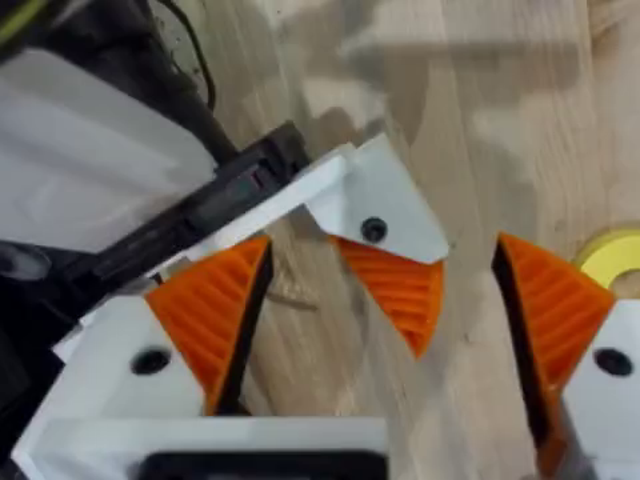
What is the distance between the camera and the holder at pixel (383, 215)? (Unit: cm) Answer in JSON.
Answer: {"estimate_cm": 18.9}
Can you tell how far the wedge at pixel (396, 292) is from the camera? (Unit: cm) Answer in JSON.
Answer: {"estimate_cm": 21.1}
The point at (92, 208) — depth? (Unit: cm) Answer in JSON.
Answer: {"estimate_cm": 16.2}
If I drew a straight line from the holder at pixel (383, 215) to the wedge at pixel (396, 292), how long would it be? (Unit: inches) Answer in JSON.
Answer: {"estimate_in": 1.6}
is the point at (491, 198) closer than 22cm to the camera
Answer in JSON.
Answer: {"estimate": false}
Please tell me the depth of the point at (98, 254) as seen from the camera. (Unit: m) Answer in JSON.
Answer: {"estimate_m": 0.193}
